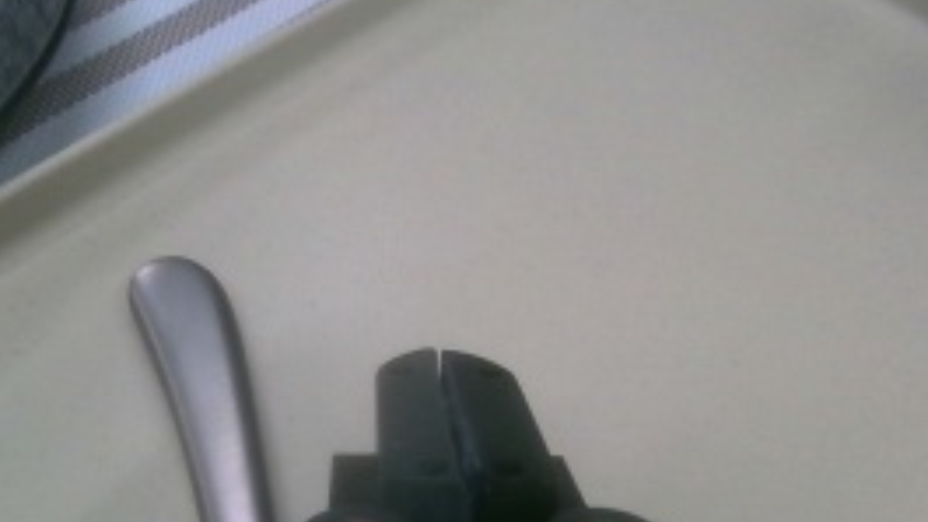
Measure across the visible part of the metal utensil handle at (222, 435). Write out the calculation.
Actual span ≈ 1.4 cm
Endpoints: (184, 446), (259, 425)
Span in the image = √((259 − 184)² + (446 − 425)²) = 78 px
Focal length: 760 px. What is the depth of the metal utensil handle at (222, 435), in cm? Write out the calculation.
Distance from the camera = focal length × actual span / span in the image = 760 × 1.4 / 78 = 13.6 cm
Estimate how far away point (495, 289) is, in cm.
16.7
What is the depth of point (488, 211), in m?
0.178
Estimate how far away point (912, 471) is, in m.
0.160
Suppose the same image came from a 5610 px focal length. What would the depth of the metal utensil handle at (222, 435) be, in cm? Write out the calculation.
Distance from the camera = focal length × actual span / span in the image = 5610 × 1.4 / 78 = 100.7 cm
